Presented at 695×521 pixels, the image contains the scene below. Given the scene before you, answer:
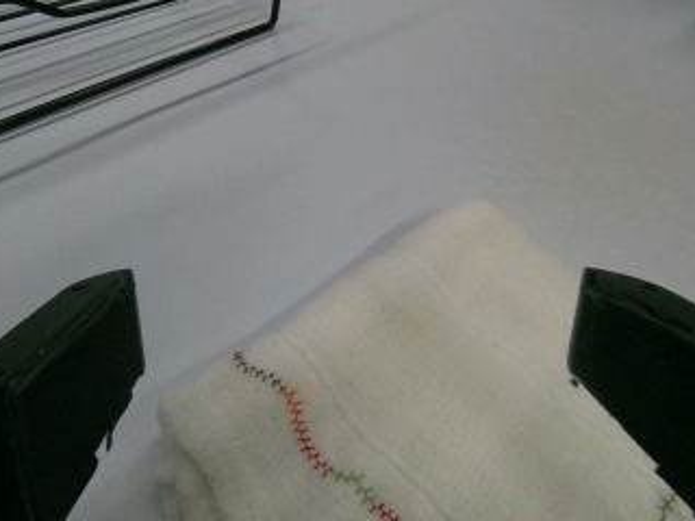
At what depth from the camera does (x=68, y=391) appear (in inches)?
2.52

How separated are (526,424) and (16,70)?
0.254 metres

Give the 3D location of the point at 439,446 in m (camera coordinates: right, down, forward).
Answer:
(0.025, 0.052, 0.134)

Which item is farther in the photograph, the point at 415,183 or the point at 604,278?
the point at 415,183

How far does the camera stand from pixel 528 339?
16.3 cm

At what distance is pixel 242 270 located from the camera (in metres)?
0.166

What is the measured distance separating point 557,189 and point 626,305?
159mm

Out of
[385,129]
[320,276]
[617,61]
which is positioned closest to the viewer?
[320,276]

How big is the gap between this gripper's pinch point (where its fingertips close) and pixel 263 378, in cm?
3.9

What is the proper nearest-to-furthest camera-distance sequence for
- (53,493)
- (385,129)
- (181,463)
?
1. (53,493)
2. (181,463)
3. (385,129)

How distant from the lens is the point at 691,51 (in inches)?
13.38

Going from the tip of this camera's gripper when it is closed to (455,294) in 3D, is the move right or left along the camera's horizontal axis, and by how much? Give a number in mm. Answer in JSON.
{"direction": "right", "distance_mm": 37}

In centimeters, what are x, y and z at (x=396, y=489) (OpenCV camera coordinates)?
(1.2, 6.0, 12.4)

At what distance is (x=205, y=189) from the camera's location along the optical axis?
18.4 cm

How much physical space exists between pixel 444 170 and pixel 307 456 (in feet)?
0.470

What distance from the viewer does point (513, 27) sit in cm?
31.7

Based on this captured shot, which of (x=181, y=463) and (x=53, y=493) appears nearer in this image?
(x=53, y=493)

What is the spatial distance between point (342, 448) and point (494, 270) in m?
0.087

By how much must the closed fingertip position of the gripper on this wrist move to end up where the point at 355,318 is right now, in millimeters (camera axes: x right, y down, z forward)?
(2, 11, 35)

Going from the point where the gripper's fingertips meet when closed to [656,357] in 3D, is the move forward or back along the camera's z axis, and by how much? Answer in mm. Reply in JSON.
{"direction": "back", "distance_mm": 38}

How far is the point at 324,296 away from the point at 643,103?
245mm

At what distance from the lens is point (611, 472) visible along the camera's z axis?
138mm

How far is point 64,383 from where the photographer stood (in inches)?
2.49

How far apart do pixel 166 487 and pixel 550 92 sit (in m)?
0.273

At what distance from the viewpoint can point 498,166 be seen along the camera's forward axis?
228 mm

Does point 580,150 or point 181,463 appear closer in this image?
point 181,463

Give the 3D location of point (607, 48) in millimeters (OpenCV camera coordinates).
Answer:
(168, -138, 321)
